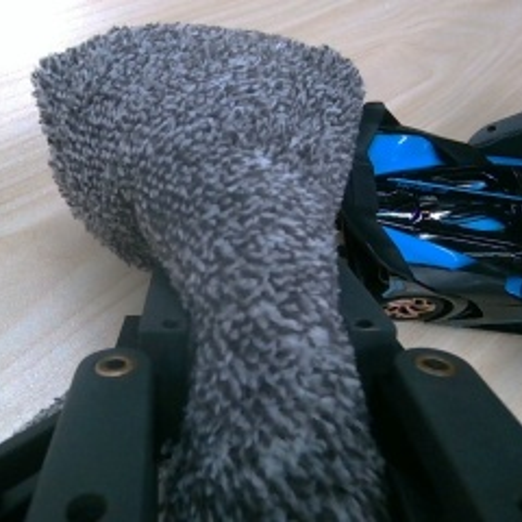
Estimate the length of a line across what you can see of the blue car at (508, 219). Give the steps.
True span ~ 6.0 cm
Edges: (494, 326), (517, 160)
Span in the image = sqrt((517 - 494)**2 + (326 - 160)**2) = 168 px
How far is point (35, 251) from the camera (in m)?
0.15
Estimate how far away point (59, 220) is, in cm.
16.0
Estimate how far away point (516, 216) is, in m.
0.16
